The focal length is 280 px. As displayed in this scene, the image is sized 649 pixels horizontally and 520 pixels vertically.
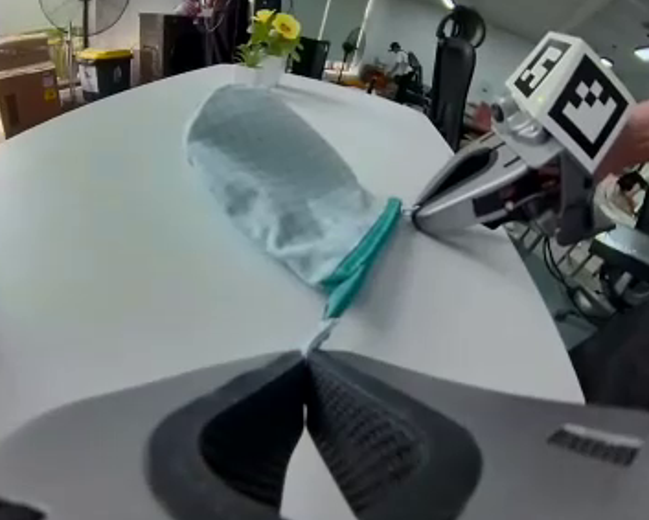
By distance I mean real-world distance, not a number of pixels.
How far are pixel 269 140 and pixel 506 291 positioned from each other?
237 millimetres

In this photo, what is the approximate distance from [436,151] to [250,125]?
0.38 m

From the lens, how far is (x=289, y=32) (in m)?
0.42

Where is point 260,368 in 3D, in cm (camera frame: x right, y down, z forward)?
(-2.3, 4.0, 9.9)

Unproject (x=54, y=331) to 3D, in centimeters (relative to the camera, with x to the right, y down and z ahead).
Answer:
(-13.7, 4.3, 10.6)

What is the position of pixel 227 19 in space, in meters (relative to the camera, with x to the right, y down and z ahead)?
(-0.669, -1.686, 1.429)

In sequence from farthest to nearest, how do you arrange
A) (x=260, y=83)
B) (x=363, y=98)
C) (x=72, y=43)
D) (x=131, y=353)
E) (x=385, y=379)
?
1. (x=72, y=43)
2. (x=363, y=98)
3. (x=260, y=83)
4. (x=131, y=353)
5. (x=385, y=379)

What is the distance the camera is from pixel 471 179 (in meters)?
0.21

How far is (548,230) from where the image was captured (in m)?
0.20

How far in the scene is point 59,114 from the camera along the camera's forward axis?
1379mm

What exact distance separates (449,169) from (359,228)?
0.383 feet

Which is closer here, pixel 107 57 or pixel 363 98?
pixel 363 98

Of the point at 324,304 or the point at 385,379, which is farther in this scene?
the point at 324,304

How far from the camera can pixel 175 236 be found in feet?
0.57

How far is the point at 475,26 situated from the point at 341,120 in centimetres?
88.3

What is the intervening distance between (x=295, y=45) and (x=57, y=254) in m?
0.55

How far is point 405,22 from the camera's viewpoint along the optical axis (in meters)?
4.05

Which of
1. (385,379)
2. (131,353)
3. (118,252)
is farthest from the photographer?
(118,252)

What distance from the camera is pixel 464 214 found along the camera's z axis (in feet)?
0.70

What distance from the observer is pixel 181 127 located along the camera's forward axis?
0.957ft

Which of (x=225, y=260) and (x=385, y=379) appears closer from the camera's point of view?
(x=385, y=379)

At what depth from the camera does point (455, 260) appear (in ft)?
0.78

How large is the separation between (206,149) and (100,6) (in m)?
2.99
